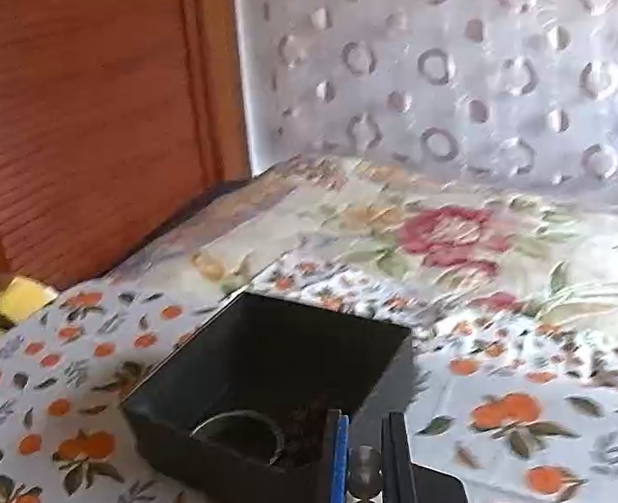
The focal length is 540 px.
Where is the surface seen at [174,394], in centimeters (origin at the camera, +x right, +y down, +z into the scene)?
(-8.3, 8.5, 31.1)

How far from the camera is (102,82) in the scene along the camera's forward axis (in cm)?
108.7

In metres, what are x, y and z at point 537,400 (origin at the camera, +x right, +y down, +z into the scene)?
(0.146, 0.094, 0.311)

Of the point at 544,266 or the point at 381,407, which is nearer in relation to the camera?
the point at 381,407

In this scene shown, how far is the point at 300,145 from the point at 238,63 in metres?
0.480

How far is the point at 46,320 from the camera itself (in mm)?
481

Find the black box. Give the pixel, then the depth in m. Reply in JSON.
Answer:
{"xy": [272, 395], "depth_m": 0.349}

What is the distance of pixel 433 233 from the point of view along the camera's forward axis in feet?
3.847

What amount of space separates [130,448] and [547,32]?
194.1cm

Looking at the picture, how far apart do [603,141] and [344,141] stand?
108.2 centimetres

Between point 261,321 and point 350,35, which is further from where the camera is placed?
point 350,35

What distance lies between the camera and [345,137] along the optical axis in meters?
2.285

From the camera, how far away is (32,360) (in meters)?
0.421

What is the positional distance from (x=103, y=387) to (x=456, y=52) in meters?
1.897

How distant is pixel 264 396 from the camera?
0.350m

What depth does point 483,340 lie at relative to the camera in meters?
0.796

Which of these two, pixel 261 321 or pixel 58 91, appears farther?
pixel 58 91

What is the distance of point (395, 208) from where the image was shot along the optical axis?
130.1 centimetres
